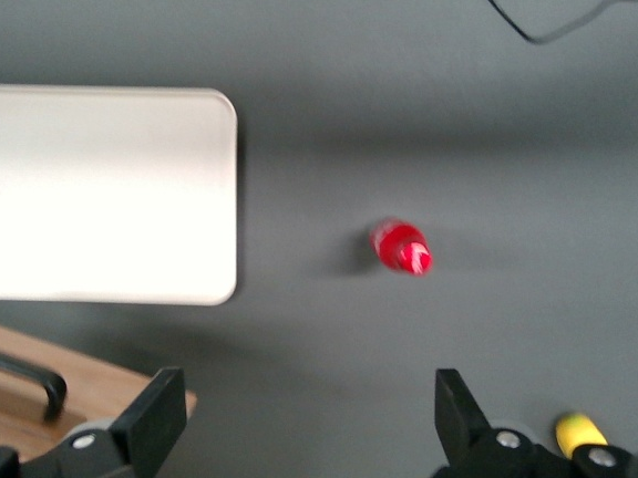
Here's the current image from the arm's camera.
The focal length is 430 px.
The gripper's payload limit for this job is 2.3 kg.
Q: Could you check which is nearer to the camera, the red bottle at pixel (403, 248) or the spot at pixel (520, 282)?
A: The red bottle at pixel (403, 248).
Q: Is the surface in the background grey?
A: Yes, it is grey.
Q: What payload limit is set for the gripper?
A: 2.3 kg
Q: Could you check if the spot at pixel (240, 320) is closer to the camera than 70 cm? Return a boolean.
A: True
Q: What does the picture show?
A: A grey surface seen past two black gripper fingers, with a red bottle, a flat white rounded object, a wooden piece with a black handle and a partly hidden yellow object.
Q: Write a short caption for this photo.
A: A small red bottle on a grey surface near a white tray-like object.
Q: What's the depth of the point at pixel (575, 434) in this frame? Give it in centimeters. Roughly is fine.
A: Roughly 55 cm.
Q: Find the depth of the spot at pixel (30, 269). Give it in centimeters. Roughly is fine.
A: Roughly 57 cm.
